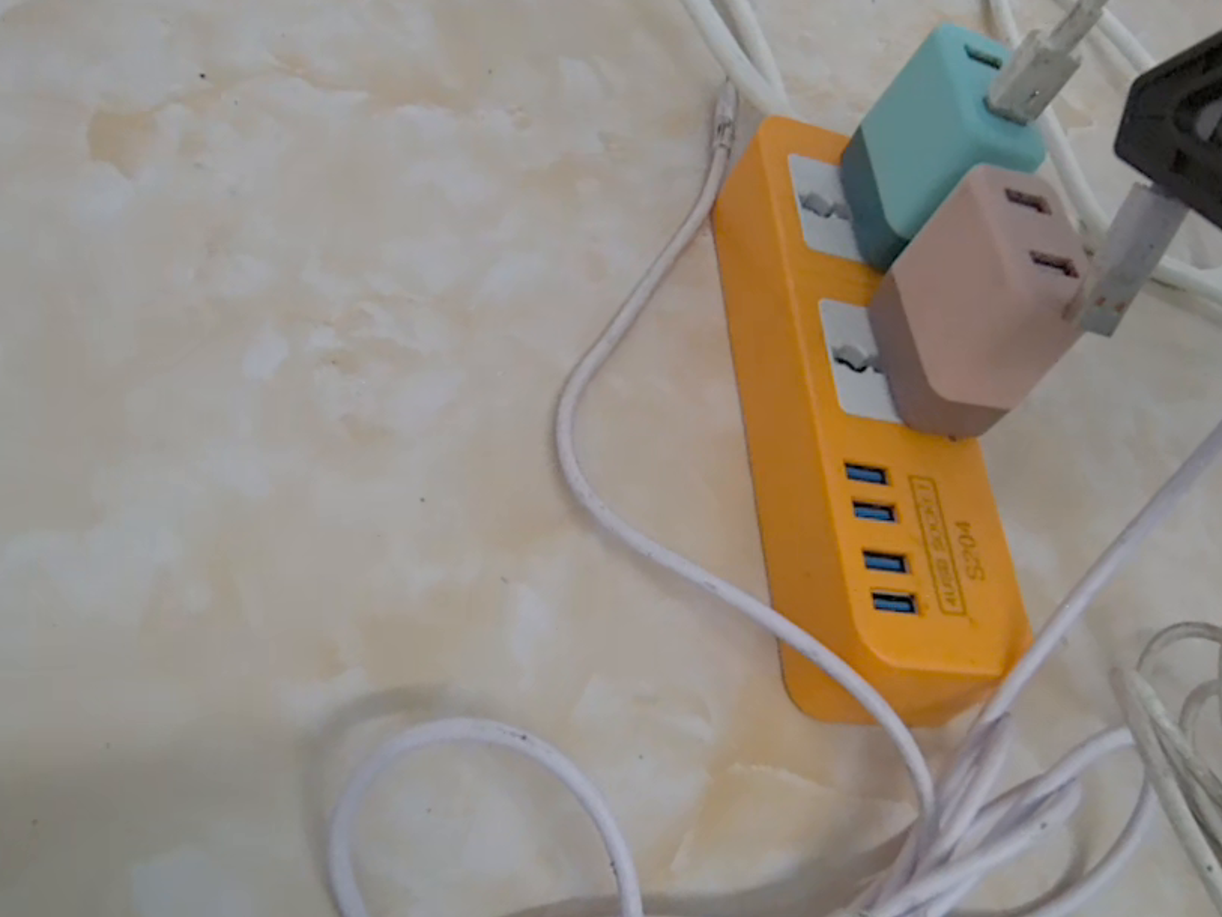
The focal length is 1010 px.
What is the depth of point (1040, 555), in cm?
29.1
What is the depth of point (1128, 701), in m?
0.270
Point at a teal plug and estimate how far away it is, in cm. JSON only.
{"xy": [929, 133], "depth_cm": 24.2}
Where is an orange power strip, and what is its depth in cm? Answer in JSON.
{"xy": [889, 571], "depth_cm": 22.3}
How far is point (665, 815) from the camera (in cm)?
21.2
